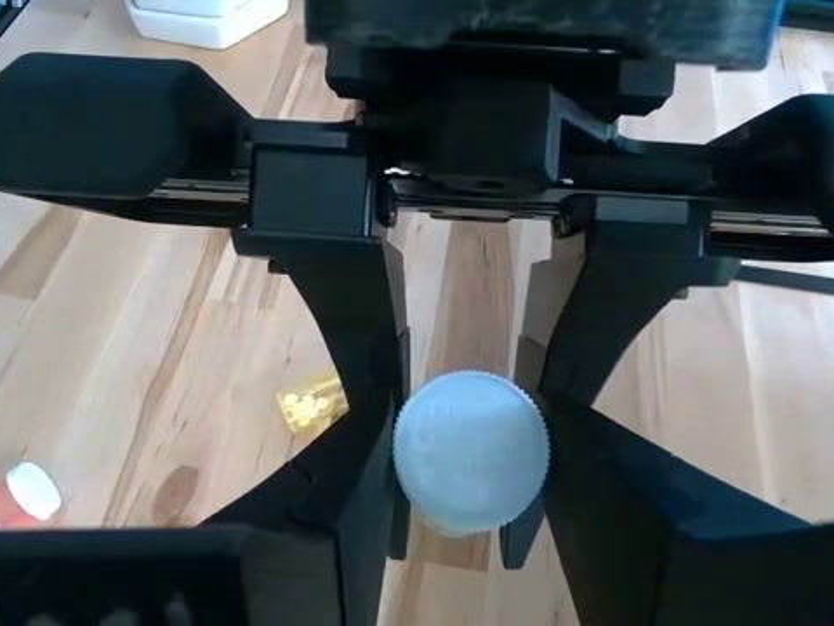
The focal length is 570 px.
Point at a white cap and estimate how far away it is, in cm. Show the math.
Position in the image: (469, 444)
Opposite edges: (436, 380), (507, 521)
Span in the image = √((507 − 436)² + (521 − 380)²) = 158 px
True span ≈ 2.5 cm
Depth = focal length × true span ÷ span in the image = 570 × 2.5 ÷ 158 = 9.0 cm
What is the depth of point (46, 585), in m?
0.036
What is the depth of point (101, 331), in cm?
30.7
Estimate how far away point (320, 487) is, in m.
0.067
